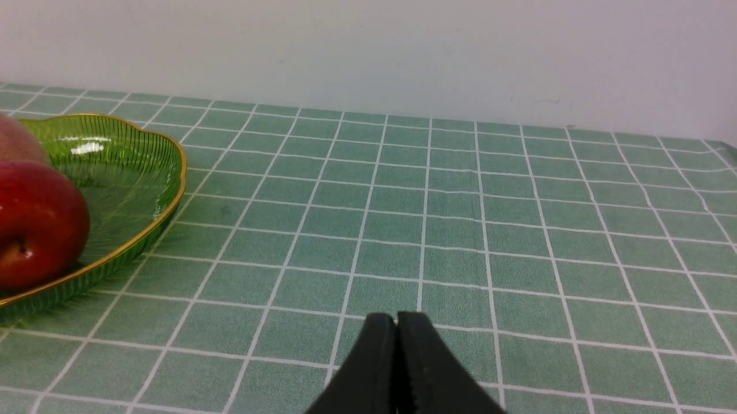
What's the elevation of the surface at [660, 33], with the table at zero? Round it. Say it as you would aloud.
four inches

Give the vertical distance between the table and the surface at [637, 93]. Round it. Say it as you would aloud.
two inches

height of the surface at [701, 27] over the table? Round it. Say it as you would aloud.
five inches

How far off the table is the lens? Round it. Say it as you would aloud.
ten inches

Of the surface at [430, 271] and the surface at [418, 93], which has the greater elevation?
the surface at [418, 93]

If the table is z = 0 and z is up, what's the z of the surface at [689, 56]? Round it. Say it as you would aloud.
four inches

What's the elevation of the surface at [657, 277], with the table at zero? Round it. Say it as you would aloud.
zero inches

